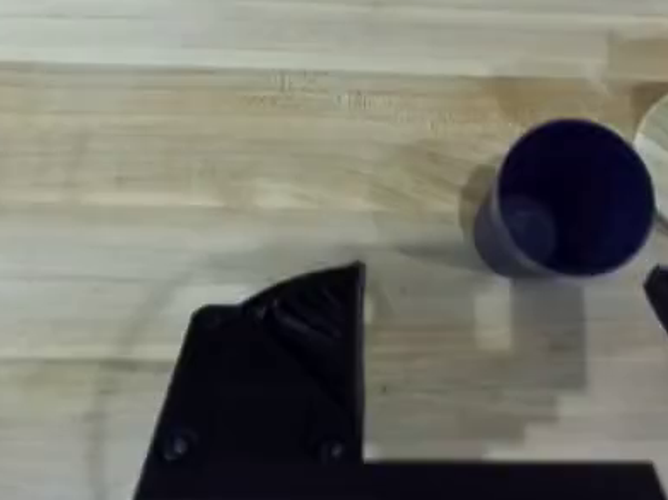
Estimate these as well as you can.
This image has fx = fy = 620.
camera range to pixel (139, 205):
38.8cm.
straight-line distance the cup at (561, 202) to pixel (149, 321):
25.5cm.
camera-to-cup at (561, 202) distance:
36.4cm.
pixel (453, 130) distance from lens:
39.7cm.
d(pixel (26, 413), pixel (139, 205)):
13.6cm.
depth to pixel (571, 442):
36.3cm.
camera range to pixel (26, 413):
36.8cm.
